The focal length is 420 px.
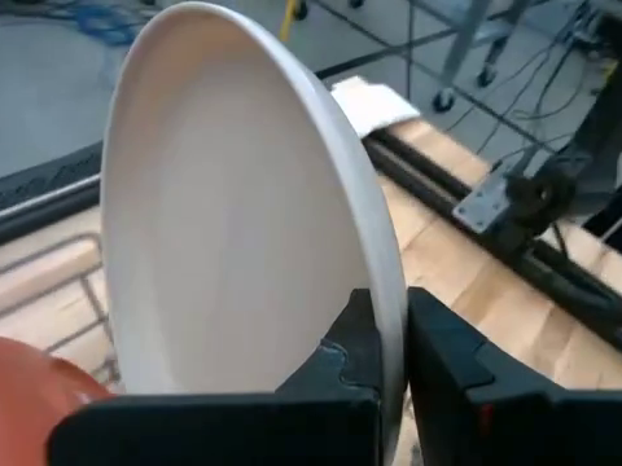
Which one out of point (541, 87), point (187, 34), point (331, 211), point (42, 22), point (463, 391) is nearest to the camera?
point (463, 391)

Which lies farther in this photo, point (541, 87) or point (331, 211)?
point (541, 87)

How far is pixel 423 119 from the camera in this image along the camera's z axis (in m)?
0.733

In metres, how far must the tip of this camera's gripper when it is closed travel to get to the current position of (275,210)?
0.057

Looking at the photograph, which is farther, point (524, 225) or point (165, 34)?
point (524, 225)

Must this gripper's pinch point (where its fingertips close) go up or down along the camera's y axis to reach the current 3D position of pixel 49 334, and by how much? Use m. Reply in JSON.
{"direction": "down", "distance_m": 0.069}

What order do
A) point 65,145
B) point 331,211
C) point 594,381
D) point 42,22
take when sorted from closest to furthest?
point 331,211, point 594,381, point 65,145, point 42,22

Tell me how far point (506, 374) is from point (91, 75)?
225.2 cm

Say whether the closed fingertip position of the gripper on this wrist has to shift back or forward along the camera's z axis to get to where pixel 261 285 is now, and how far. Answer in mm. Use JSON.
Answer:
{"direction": "forward", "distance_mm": 49}

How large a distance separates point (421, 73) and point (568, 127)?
3.203 ft

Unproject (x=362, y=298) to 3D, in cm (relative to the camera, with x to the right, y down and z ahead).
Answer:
(1.2, 1.5, 9.6)

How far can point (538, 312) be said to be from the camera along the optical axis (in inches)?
19.84

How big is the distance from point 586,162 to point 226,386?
16.78 inches

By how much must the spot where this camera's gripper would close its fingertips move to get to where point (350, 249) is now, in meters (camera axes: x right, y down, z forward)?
(-0.009, -0.016, 0.009)

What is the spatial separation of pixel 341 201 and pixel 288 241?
31mm

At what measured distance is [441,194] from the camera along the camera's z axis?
1.940 ft

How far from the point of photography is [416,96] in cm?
236.7

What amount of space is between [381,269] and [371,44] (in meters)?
2.955

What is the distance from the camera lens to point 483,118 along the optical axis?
2.342 metres

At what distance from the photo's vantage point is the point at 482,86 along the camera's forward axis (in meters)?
2.554

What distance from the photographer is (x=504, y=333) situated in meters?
0.475

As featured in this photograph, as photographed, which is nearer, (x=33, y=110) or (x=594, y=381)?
(x=594, y=381)

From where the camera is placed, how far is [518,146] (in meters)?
2.217

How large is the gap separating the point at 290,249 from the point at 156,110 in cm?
8.8

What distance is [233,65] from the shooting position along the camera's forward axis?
0.144 metres

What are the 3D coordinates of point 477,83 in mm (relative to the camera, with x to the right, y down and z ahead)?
(1043, -937, 2543)

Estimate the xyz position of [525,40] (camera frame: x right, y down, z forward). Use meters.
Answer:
(1.682, -1.512, 3.144)
